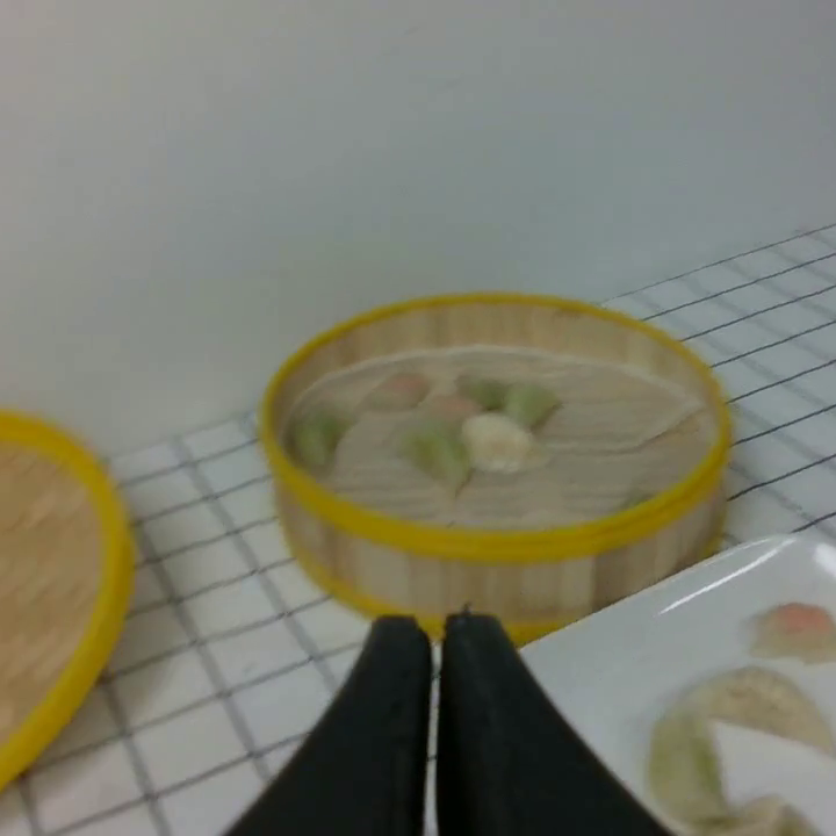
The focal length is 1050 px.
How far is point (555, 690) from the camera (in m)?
0.46
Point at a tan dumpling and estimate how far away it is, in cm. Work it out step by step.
Pixel: (798, 631)
Opposite edges: (804, 662), (811, 604)
Apparent size = √((811 - 804)² + (662 - 604)²) = 58 px
True size ≈ 2.9 cm
Distance from the camera = focal length × true size / apparent size = 1050 × 2.9 / 58 = 52.5 cm
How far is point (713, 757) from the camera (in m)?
0.44
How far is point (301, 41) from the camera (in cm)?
57.7
